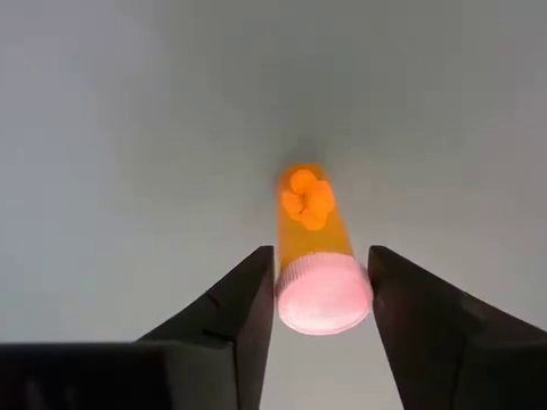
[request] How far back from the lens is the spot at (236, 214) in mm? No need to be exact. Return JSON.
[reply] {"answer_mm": 158}
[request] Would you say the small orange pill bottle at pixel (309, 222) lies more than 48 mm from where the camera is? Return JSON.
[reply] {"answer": true}
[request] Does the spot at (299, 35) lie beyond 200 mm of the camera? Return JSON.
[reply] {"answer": false}
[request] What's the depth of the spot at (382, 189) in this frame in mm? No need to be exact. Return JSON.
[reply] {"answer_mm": 147}
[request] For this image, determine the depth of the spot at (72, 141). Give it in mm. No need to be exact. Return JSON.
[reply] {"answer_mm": 153}
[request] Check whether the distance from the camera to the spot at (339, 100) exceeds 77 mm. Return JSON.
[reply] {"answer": true}
